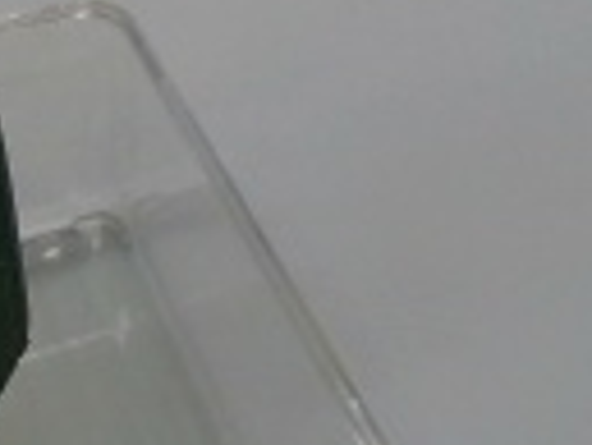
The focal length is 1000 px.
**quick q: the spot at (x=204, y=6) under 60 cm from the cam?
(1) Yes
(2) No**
(1)

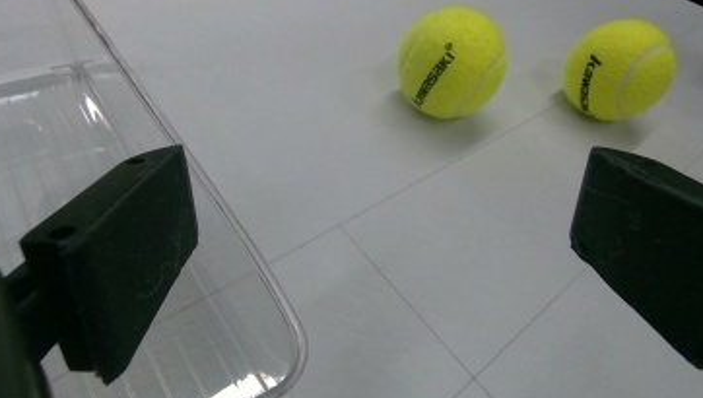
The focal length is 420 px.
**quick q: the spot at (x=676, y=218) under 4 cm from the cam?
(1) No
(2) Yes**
(1)

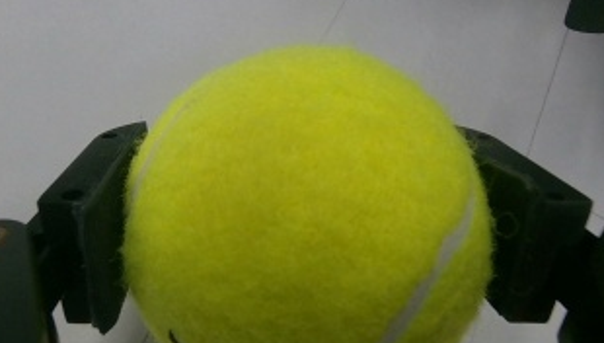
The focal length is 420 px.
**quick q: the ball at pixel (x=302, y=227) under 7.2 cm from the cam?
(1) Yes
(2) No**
(1)

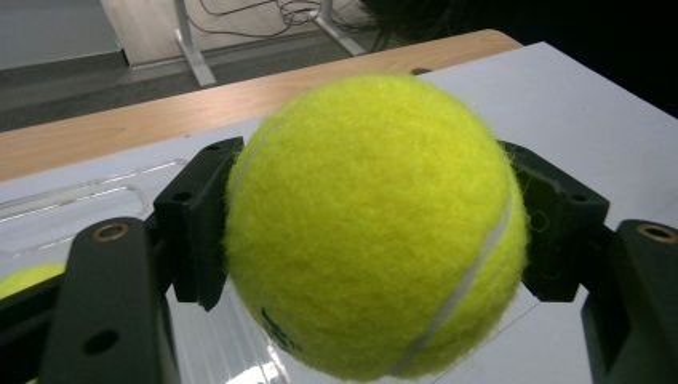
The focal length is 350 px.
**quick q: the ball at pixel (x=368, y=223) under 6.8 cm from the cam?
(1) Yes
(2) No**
(1)

